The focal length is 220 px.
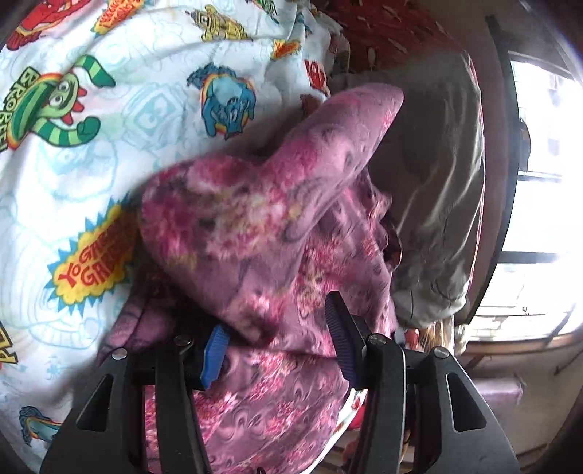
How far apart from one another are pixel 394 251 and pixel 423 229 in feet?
0.246

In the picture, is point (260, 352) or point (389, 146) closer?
point (260, 352)

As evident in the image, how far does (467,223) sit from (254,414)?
0.446 m

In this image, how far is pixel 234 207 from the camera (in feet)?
0.268

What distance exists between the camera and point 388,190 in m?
0.326

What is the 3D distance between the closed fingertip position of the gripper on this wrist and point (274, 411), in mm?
106

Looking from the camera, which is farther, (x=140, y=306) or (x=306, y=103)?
(x=306, y=103)

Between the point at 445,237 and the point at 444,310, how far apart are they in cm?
24.5

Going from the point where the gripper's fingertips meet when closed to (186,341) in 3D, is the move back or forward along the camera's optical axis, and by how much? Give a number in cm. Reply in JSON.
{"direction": "back", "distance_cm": 5.8}

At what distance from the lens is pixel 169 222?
79mm

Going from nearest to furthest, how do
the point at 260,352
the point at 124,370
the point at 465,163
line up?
the point at 124,370, the point at 260,352, the point at 465,163

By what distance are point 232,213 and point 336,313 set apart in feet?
0.211

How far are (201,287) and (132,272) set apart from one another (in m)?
0.034

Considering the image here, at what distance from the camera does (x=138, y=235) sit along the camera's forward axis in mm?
83

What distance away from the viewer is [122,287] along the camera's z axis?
78mm

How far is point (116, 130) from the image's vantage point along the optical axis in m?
0.064

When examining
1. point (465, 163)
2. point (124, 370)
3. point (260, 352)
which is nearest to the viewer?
point (124, 370)

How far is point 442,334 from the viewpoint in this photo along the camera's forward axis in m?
0.790

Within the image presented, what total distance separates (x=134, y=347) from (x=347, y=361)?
89mm

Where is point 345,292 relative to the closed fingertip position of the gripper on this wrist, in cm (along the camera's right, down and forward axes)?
(4.5, 0.4, 2.9)

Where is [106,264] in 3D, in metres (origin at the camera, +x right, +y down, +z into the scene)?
(-0.073, 0.010, 0.071)

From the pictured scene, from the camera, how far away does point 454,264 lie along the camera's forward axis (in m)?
0.388

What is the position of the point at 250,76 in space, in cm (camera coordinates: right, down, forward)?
(-2.2, -10.6, 11.6)

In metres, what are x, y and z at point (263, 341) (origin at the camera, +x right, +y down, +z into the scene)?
(-0.011, 0.052, 0.108)

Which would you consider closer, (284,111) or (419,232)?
(284,111)

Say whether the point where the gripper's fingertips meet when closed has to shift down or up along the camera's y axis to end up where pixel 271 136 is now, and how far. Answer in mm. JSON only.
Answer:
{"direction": "up", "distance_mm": 105}

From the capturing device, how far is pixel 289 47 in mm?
135
